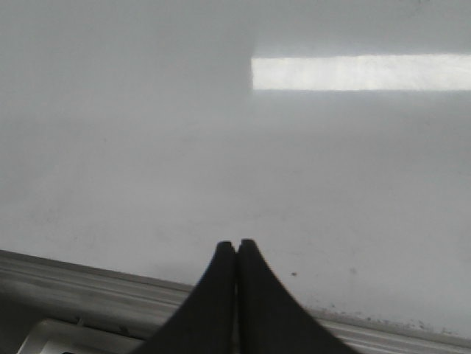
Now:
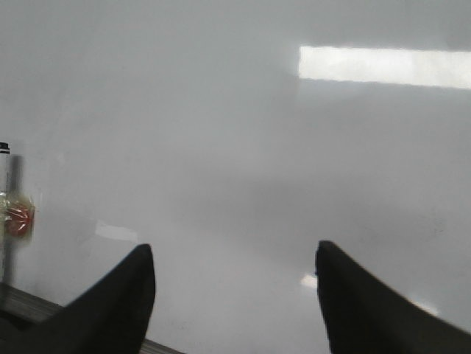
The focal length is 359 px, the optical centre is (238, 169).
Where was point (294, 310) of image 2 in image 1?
[221, 165]
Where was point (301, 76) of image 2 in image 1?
out of view
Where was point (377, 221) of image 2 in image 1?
[335, 16]
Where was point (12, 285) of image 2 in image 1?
out of view
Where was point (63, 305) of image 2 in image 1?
out of view
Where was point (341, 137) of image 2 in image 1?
out of view
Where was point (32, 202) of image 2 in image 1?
out of view
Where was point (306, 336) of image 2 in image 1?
[242, 199]
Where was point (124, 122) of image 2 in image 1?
out of view
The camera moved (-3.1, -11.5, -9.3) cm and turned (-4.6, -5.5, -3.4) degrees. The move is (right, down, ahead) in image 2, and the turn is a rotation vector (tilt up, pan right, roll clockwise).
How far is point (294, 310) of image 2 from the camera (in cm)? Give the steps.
In image 1: (221, 165)
Lens distortion: small
With the camera's turn undone = (221, 165) rotated by (4.6, 5.5, 3.4) degrees = (257, 136)
Disparity in y = 136 − 310 = -174 px
Pixels from centre = 136 − 169 = -33 px
Depth = (focal length × move down − pixels from centre × move ahead) ÷ disparity = (359 × (-11.5) − (-33) × (-9.3)) ÷ (-174) = (-4128.5 − 306.9) ÷ (-174) = -4435.4 ÷ (-174) = 25.5 cm
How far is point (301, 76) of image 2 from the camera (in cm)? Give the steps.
In image 1: out of view, so can't triangulate
Estimated depth ≈ 27.1 cm
